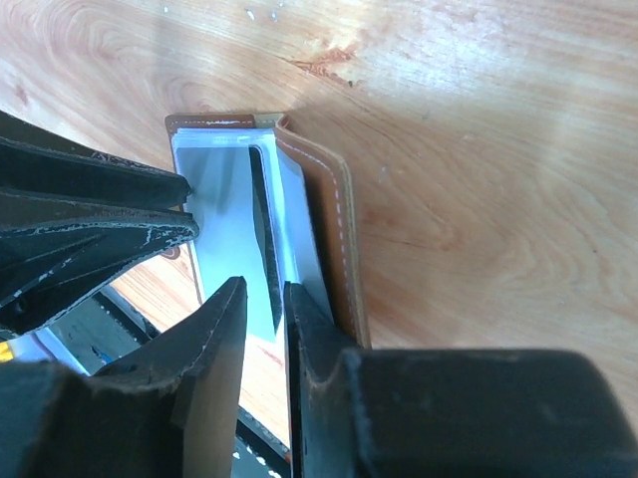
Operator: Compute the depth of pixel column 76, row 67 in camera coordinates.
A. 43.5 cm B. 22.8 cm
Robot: B. 22.8 cm
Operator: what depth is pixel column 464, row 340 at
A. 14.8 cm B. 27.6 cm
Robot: A. 14.8 cm
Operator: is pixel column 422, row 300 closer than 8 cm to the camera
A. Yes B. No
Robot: B. No
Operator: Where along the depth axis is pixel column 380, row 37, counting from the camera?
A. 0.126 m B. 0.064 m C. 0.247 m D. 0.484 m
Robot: A. 0.126 m
